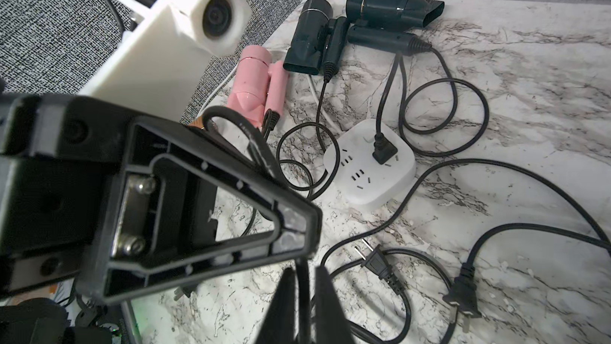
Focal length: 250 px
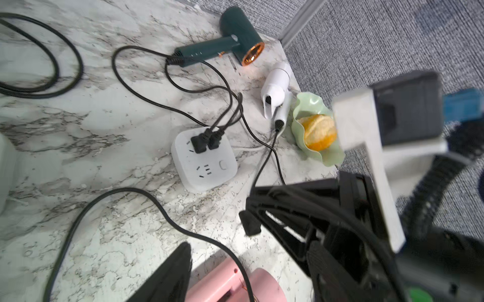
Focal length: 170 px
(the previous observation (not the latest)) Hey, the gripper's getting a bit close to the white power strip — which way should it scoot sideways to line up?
right

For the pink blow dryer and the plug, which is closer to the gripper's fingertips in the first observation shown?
the plug

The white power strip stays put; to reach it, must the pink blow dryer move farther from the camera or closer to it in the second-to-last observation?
closer

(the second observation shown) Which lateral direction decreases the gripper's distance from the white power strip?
left

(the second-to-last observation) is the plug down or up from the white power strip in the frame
down

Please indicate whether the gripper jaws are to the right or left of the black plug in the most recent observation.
right

